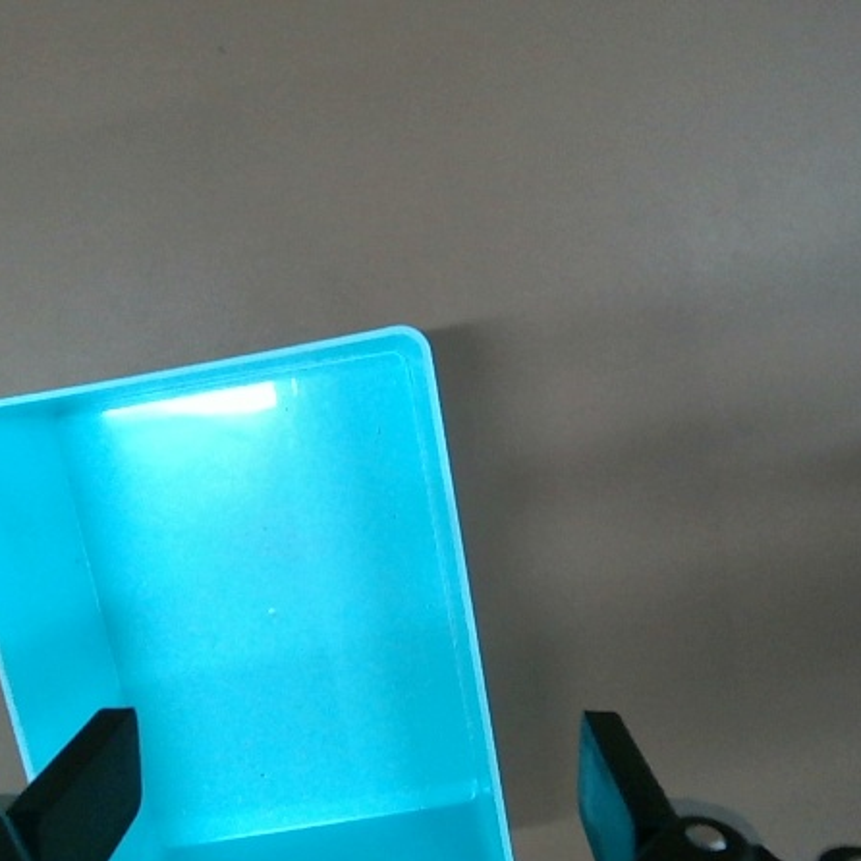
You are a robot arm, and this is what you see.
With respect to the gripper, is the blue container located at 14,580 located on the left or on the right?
left
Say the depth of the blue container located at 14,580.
roughly 392 mm
